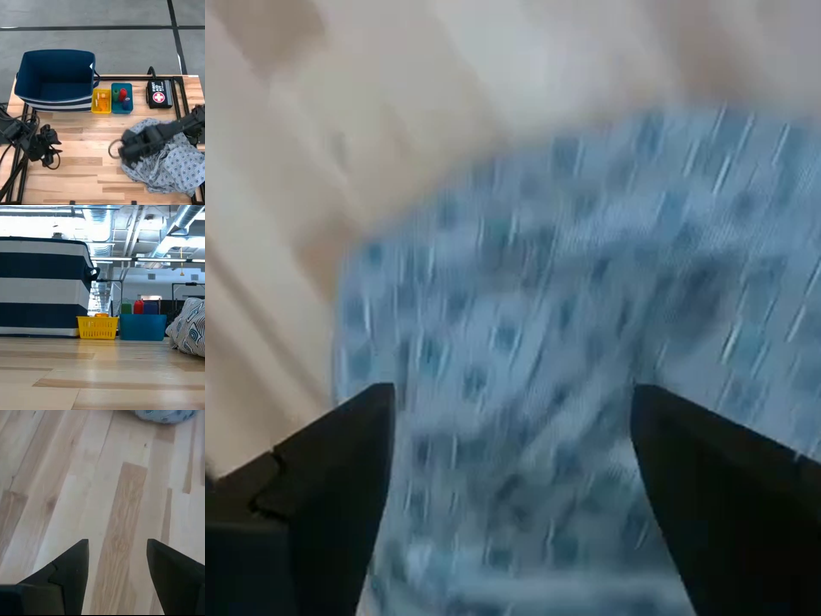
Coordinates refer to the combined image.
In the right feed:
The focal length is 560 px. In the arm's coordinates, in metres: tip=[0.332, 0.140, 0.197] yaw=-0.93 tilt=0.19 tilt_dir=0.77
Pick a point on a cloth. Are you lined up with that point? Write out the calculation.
Cloth: at (601, 293)
Going straight down, the gripper lands at: (492, 293)
Error right in the picture ≈ 0.053 m
Error up in the picture ≈ -0.001 m
Picture right, in the arm's axes = (cos(yaw), sin(yaw)) = (cos(-0.93), sin(-0.93)) = (0.598, -0.802)
Picture up, in the arm's axes = (-sin(yaw), cos(yaw)) = (0.802, 0.598)
Move = error right × picture right + error up × picture up = 0.053 × (0.598, -0.802) + (-0.001) × (0.802, 0.598) = (0.031, -0.043) m
Target = tip + move = (0.332, 0.140) + (0.031, -0.043) = (0.363, 0.097) m
Length of the move = √(0.031² + (-0.043)²) = 0.053 m
Lined up (within 0.02 m)? 0.053 ≥ 0.02, so no
